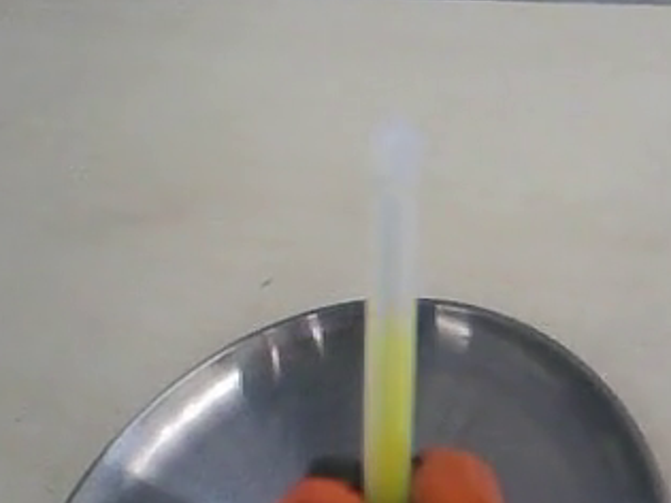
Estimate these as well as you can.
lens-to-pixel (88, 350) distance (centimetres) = 54.2
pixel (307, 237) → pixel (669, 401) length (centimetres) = 20.9
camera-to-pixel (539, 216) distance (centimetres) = 49.0
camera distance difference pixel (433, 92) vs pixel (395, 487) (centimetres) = 47.3
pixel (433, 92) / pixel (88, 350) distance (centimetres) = 23.0
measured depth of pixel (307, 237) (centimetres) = 53.9
